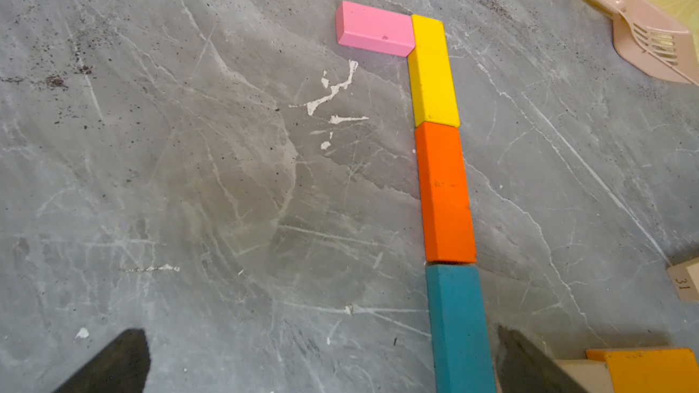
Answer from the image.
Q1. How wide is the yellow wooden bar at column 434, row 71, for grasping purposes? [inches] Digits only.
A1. 1.3

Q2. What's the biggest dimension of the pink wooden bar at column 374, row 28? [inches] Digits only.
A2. 2.5

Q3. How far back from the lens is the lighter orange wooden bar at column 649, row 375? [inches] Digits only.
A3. 9.3

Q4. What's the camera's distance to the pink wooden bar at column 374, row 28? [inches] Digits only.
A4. 10.7

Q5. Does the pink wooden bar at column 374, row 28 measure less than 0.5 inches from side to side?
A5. no

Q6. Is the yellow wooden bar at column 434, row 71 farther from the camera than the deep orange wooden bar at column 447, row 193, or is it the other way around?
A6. yellow wooden bar

